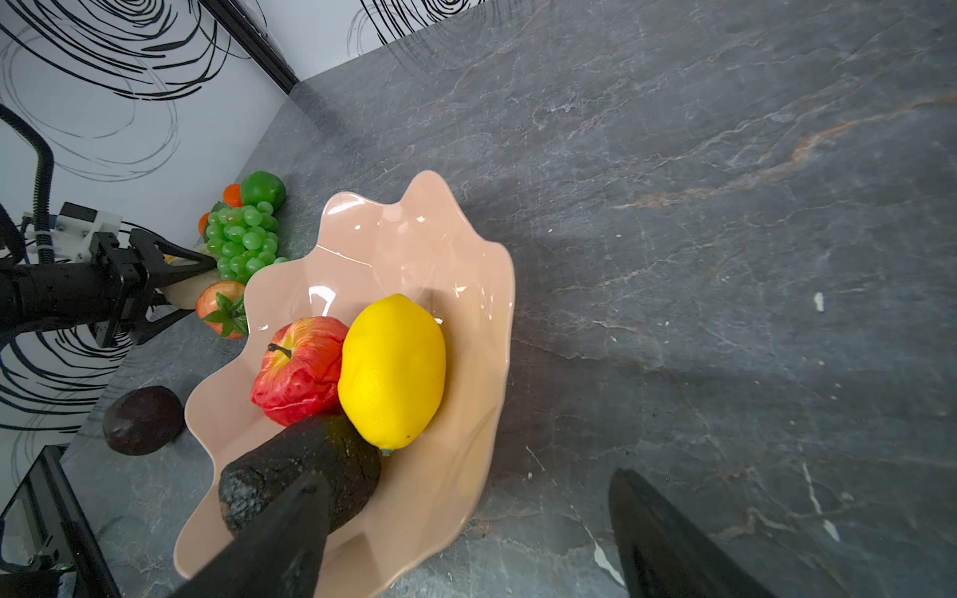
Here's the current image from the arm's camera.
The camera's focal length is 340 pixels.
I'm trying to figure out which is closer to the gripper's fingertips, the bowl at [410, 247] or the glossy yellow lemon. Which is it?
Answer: the glossy yellow lemon
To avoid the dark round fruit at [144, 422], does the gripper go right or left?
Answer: right
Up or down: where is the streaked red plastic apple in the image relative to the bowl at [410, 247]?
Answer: down
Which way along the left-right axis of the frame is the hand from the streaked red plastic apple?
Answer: right
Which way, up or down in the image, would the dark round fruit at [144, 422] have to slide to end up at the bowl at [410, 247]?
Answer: up
